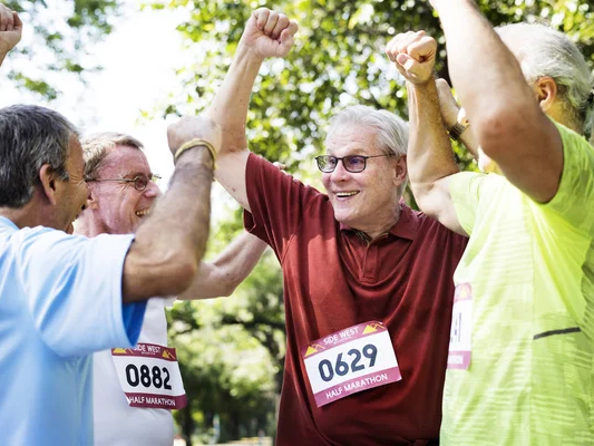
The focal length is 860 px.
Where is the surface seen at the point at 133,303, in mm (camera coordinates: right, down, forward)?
(-412, 203, 2156)

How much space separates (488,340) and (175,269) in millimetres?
961

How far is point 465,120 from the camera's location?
3091 mm

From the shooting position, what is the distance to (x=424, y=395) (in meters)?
3.39

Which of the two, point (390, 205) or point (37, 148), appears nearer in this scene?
point (37, 148)

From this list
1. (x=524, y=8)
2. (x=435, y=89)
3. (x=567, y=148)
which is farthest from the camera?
(x=524, y=8)

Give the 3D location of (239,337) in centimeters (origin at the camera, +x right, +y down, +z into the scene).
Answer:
(-259, 510, 3832)

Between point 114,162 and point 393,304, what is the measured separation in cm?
156

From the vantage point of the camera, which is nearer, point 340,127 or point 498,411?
point 498,411

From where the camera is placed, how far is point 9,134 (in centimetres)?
242

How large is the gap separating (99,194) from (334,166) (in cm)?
115

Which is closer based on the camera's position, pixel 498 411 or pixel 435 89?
pixel 498 411

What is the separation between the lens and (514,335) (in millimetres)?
2411

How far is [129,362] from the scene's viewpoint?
365cm

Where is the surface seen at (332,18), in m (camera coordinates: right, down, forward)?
(0.44, -2.52, 10.58)

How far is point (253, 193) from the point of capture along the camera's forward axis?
12.3ft

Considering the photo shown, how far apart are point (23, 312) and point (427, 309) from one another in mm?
1762

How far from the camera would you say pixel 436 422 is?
3.37 metres

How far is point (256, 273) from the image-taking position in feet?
113

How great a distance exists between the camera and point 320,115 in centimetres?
1062

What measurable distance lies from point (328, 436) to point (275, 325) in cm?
2764

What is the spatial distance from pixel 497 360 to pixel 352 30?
28.2 feet

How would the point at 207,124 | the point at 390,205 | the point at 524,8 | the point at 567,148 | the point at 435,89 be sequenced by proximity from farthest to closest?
the point at 524,8, the point at 390,205, the point at 435,89, the point at 207,124, the point at 567,148
